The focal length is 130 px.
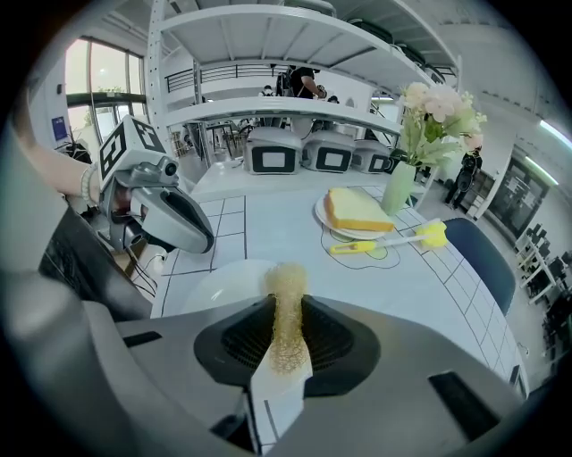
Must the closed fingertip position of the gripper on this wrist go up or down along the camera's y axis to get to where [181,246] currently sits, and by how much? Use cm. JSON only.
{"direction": "up", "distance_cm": 3.5}

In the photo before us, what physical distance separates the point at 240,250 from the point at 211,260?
4.8 centimetres

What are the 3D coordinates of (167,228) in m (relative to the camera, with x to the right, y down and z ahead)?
(-0.126, -0.003, 0.113)

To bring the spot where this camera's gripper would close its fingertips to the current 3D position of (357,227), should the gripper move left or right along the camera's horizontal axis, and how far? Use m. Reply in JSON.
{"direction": "right", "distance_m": 0.119}

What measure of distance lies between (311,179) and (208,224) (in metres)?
0.67

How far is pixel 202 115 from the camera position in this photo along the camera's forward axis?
1.189 feet

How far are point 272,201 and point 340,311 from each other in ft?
0.91

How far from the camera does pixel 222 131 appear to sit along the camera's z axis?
3112mm

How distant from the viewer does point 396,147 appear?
1.16 m

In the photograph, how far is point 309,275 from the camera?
0.17m

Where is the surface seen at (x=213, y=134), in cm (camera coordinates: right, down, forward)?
(-216.3, -276.5, 309.1)

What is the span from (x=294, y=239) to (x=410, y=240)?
20.7cm

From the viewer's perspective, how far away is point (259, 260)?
177mm

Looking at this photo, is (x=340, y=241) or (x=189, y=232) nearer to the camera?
(x=189, y=232)

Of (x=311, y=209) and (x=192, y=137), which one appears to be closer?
(x=311, y=209)

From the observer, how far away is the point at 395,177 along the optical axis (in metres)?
0.23

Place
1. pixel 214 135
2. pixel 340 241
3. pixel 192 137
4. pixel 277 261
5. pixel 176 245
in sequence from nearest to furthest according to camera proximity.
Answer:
pixel 176 245 < pixel 277 261 < pixel 340 241 < pixel 192 137 < pixel 214 135

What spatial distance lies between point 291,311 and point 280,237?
0.460 ft

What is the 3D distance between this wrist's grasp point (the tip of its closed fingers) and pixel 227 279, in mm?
87

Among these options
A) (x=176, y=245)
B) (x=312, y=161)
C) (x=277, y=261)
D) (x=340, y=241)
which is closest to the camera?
(x=176, y=245)

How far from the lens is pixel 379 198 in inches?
13.74

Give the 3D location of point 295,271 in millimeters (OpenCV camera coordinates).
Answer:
(6, 35, 110)

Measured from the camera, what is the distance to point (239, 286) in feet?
0.51

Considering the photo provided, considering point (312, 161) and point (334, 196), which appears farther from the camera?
point (312, 161)

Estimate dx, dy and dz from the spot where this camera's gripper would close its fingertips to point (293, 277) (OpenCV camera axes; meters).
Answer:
(0.011, -0.015, 0.001)

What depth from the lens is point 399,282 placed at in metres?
0.16

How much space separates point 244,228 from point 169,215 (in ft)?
0.44
